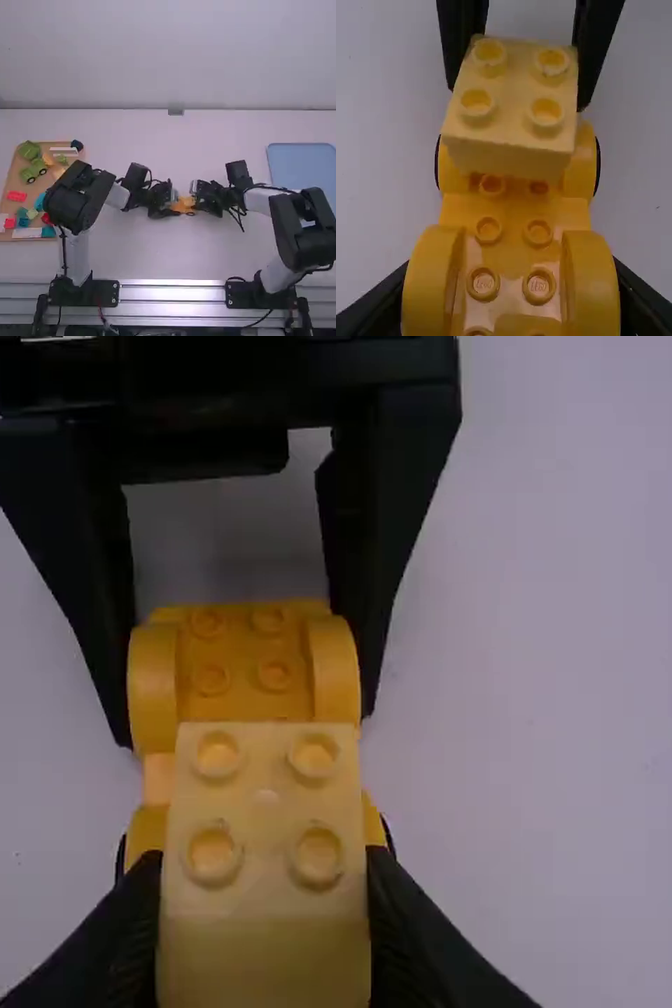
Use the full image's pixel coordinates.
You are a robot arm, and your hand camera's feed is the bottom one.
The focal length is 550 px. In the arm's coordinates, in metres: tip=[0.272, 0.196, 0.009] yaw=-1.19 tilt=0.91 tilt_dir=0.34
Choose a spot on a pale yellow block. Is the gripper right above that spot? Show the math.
Pale yellow block: pixel (265, 799)
Going straight down, the gripper lands at: (270, 880)
Error right in the image ≈ -0.001 m
Error up in the image ≈ 0.013 m
Image right, in the arm's axes = (cos(yaw), sin(yaw)) = (cos(-1.19), sin(-1.19)) = (0.372, -0.928)
Image up, in the arm's axes = (-sin(yaw), cos(yaw)) = (0.928, 0.372)
Move = error right · image right + error up · image up = -0.001 · (0.372, -0.928) + 0.013 · (0.928, 0.372) = (0.012, 0.006) m
Target = tip + move = (0.272, 0.196) + (0.012, 0.006) = (0.284, 0.202) m
Distance to move = √(0.012² + 0.006²) = 0.013 m
Lined up (within 0.02 m)? 0.013 < 0.02, so yes
